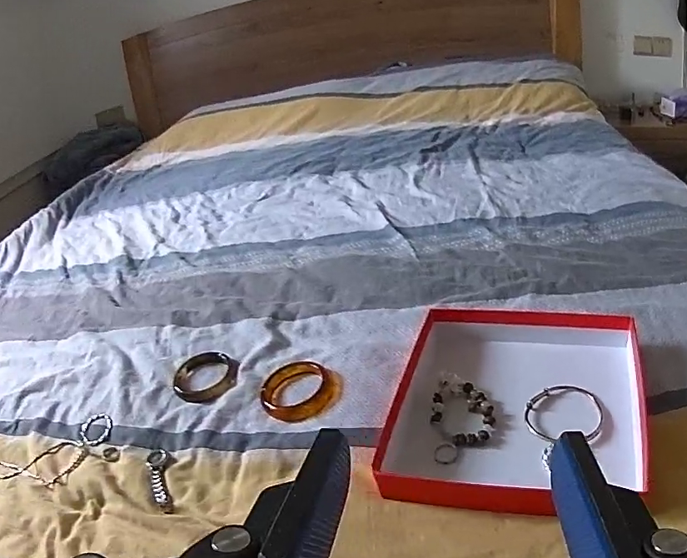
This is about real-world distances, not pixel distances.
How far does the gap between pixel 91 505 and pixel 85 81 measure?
7.355 feet

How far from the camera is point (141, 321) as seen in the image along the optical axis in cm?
69.3

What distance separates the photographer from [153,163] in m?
1.600

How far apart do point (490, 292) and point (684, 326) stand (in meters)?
0.229

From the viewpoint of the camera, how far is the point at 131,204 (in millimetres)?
1280

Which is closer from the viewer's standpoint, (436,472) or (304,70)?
(436,472)

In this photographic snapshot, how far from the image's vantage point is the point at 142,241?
100.8 centimetres

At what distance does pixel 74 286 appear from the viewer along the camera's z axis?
2.899ft

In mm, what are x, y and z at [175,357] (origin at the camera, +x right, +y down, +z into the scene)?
(-210, 92, 604)

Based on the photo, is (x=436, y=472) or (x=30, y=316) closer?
(x=436, y=472)

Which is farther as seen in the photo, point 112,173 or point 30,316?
point 112,173

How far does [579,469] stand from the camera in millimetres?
88

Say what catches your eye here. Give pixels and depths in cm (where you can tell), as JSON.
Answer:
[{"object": "red box", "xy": [639, 402], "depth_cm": 36.0}, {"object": "beaded bracelet", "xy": [469, 411]}]

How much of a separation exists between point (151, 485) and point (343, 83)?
150.2cm

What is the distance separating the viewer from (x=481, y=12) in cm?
169.5

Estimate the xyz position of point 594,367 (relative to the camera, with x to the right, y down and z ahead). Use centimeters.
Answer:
(23.5, 8.3, 43.8)

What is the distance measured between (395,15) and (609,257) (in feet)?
4.944

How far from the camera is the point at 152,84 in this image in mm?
2022
